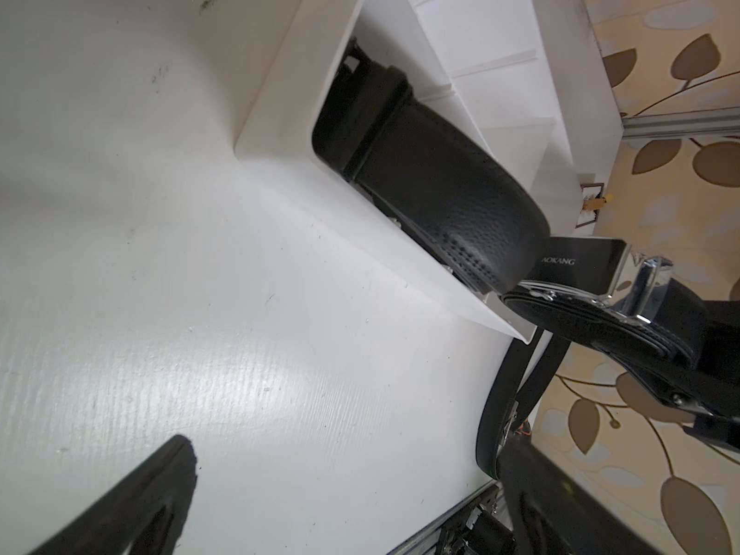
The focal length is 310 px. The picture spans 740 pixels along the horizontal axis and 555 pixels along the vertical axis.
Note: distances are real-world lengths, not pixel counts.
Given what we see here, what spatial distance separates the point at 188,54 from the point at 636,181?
88.5 centimetres

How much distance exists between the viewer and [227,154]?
16.3 centimetres

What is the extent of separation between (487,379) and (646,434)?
1.456 feet

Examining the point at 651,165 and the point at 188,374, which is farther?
the point at 651,165

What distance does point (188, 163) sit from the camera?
15.1 cm

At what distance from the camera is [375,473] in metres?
0.334

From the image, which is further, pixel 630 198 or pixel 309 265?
pixel 630 198

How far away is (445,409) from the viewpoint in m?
0.411

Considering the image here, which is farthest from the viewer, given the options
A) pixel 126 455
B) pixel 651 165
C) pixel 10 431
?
pixel 651 165

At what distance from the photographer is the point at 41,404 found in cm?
13.2

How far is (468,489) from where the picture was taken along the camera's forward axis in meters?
0.536

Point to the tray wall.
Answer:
(285, 110)

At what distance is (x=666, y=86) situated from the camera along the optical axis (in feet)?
1.931

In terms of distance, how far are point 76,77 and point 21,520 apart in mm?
191

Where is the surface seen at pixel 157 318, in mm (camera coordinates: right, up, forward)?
(-114, -21, 157)

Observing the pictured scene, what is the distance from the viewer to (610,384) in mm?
711

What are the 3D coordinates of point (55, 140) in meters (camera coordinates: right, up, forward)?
(-0.129, 0.053, 0.117)

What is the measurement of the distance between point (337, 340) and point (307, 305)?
45 mm
